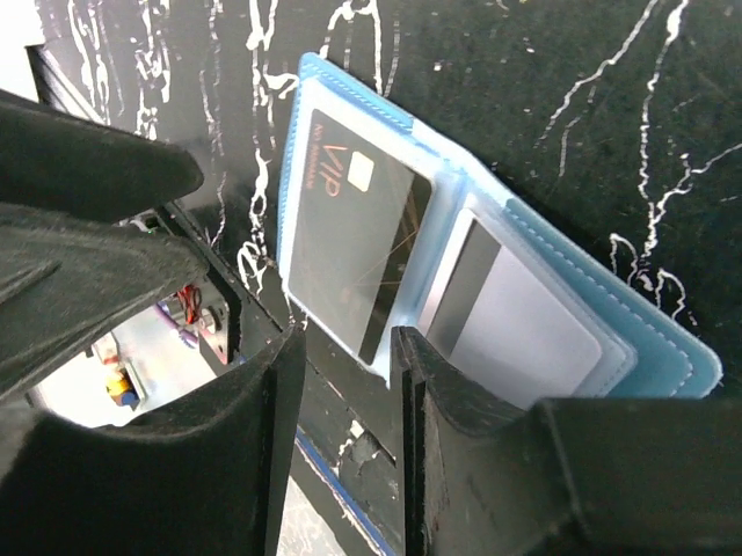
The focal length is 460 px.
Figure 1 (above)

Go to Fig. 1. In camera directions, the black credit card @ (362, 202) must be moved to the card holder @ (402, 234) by 13mm right, 12mm down and 10mm back.
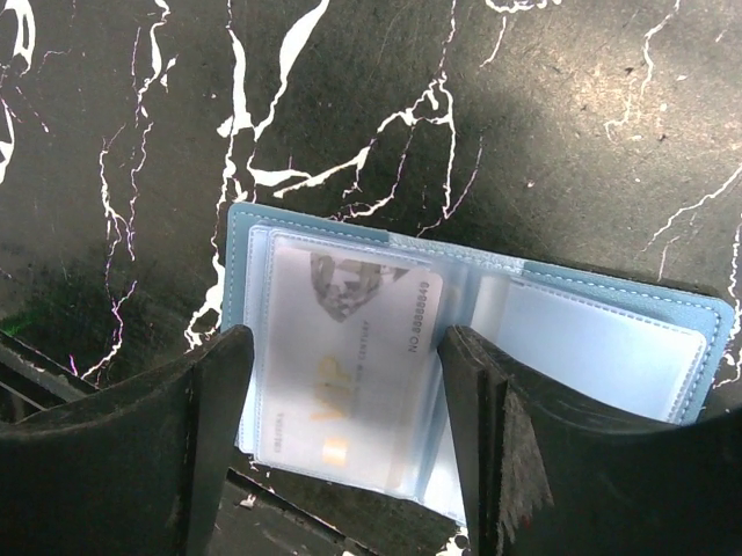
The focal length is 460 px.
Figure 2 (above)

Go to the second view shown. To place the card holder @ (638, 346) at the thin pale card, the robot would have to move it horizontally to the left in the image.
